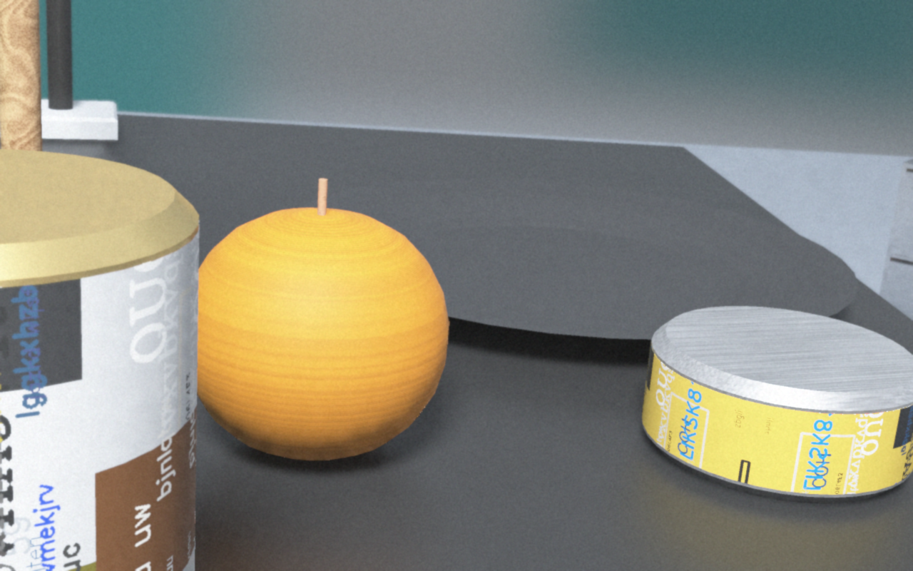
Prompt: What distance separates the can at (x=781, y=403) from the camera? A rough figure will do. Tell me briefly.
Response: About 36 cm from the camera.

Prompt: Identify the one closer to the camera: the spot at pixel (x=70, y=297) or the spot at pixel (x=446, y=283). Tell me briefly.
Response: The spot at pixel (x=70, y=297) is closest.

Prompt: The spot at pixel (x=112, y=266) from the can at (x=781, y=403), distance? A rough figure will do. Tell me briefly.
Response: Around 23 cm, point to point.

Prompt: Compute the depth of the plate at (x=597, y=255) in camera coordinates. A rough figure will do. Tell me briefly.
Response: Around 60 cm.

Prompt: Please tell me the depth of the spot at pixel (x=112, y=266) as seen from the camera. A rough figure will do. Tell me briefly.
Response: Depth: 18 cm.

